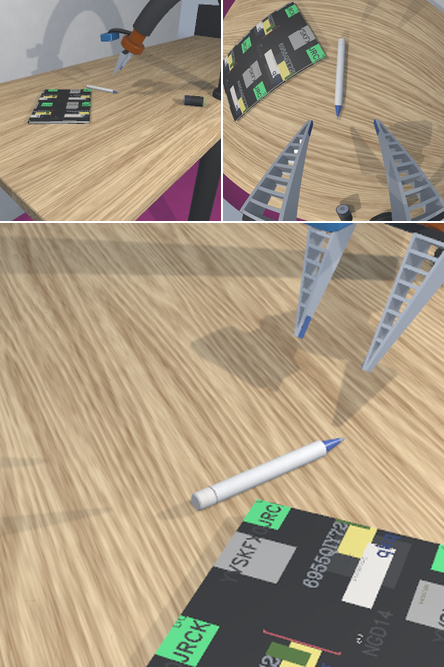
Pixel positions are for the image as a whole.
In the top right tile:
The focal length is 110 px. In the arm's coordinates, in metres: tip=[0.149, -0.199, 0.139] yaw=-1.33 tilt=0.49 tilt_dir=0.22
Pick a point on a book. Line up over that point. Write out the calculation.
Book: pixel (268, 58)
Going straight down, the gripper lands at: (341, 110)
Gap right in the image ≈ -0.134 m
Gap up in the image ≈ 0.101 m
Image right, in the arm's axes = (cos(yaw), sin(yaw)) = (cos(-1.33), sin(-1.33)) = (0.238, -0.971)
Image up, in the arm's axes = (-sin(yaw), cos(yaw)) = (0.971, 0.238)
Move = gap right · image right + gap up · image up = -0.134 · (0.238, -0.971) + 0.101 · (0.971, 0.238) = (0.066, 0.154) m
Target = tip + move = (0.149, -0.199) + (0.066, 0.154) = (0.215, -0.045) m
Distance to move = √(0.066² + 0.154²) = 0.168 m
Lined up before the move (within 0.02 m)? 0.168 ≥ 0.02, so no
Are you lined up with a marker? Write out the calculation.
Marker: pixel (339, 75)
Going straight down, the gripper lands at: (341, 110)
Gap right in the image ≈ -0.003 m
Gap up in the image ≈ 0.055 m
Image right, in the arm's axes = (cos(yaw), sin(yaw)) = (cos(-1.33), sin(-1.33)) = (0.238, -0.971)
Image up, in the arm's axes = (-sin(yaw), cos(yaw)) = (0.971, 0.238)
Move = gap right · image right + gap up · image up = -0.003 · (0.238, -0.971) + 0.055 · (0.971, 0.238) = (0.053, 0.016) m
Target = tip + move = (0.149, -0.199) + (0.053, 0.016) = (0.202, -0.183) m
Distance to move = √(0.053² + 0.016²) = 0.055 m
Lined up (within 0.02 m)? 0.055 ≥ 0.02, so no
